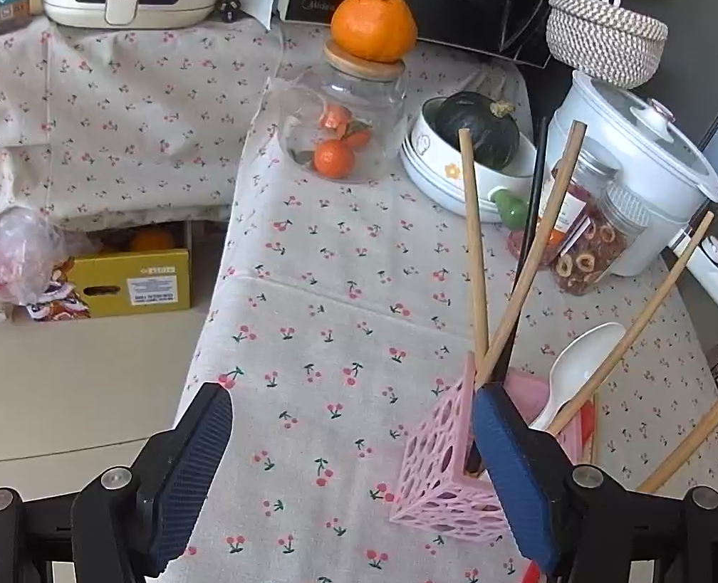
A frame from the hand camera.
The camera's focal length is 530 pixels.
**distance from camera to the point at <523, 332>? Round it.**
39 cm

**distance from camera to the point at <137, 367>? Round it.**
58 cm

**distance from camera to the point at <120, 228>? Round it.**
54 cm

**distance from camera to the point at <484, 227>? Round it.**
48 cm

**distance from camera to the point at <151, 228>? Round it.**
58 cm

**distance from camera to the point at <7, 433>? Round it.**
44 cm

